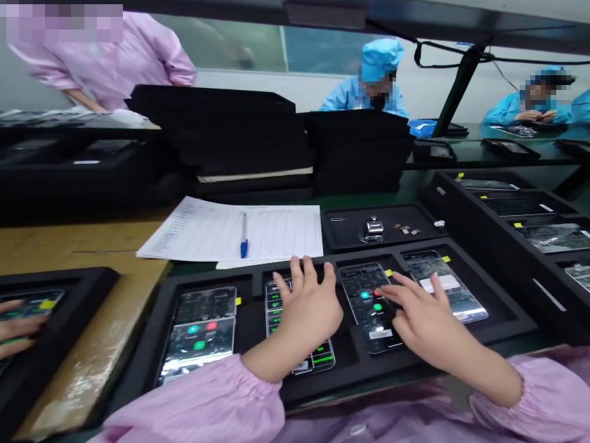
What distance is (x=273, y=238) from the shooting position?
0.468 metres

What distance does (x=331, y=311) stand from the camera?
253 millimetres

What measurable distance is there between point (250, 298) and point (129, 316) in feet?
0.504

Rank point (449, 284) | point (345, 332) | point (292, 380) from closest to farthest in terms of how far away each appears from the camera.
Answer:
1. point (292, 380)
2. point (345, 332)
3. point (449, 284)

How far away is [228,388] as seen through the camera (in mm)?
192

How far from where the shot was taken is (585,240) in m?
0.280

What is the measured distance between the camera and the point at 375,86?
1090mm

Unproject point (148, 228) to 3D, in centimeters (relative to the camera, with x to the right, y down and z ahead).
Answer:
(-28.2, 2.2, 53.4)

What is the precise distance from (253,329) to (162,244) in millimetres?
262

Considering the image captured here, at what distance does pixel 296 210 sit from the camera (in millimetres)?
552

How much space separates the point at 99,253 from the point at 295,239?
1.067 feet

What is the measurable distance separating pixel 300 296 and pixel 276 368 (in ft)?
0.311

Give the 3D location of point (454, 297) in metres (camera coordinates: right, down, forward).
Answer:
(0.243, 0.156, 0.289)

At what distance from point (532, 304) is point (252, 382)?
391mm

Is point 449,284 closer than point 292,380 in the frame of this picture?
No

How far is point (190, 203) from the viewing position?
1.830 feet

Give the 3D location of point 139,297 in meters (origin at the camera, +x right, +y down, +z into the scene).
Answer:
(-0.215, 0.145, 0.377)

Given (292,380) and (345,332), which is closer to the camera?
(292,380)

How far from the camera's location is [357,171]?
0.586 meters

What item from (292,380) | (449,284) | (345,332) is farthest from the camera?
(449,284)

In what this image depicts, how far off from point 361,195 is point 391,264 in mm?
337

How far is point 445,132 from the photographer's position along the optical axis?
3.066ft
